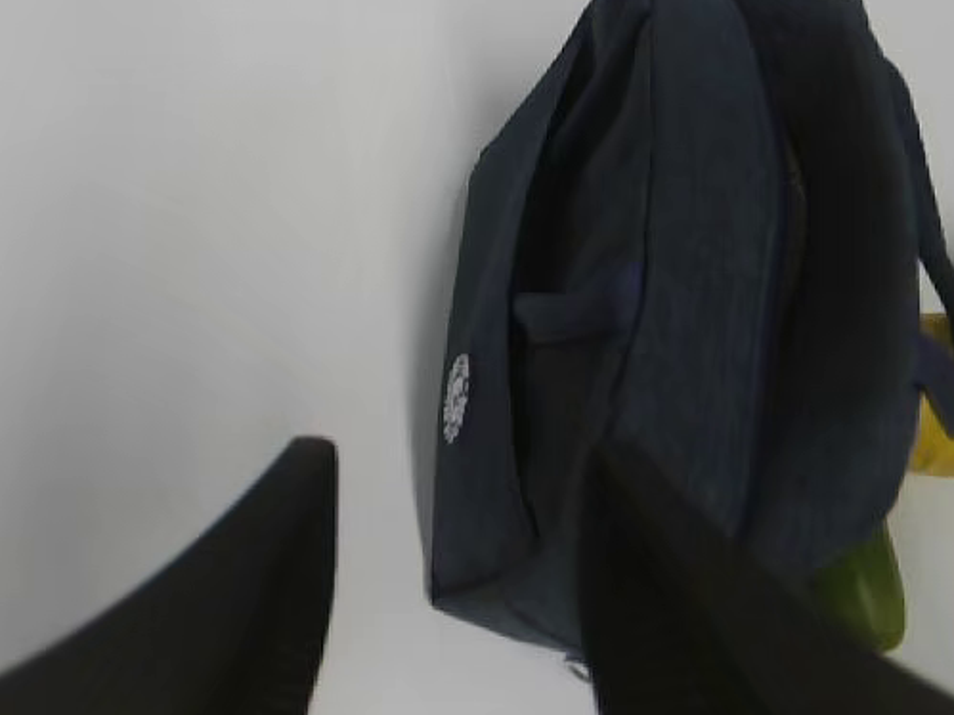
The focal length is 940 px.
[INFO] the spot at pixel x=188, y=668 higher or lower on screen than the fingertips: lower
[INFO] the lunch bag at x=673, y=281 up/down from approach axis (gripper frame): 1 inch down
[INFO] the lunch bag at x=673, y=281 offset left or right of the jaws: 2 inches right
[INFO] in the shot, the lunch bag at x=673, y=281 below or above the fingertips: above
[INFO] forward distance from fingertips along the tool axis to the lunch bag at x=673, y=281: 5 inches
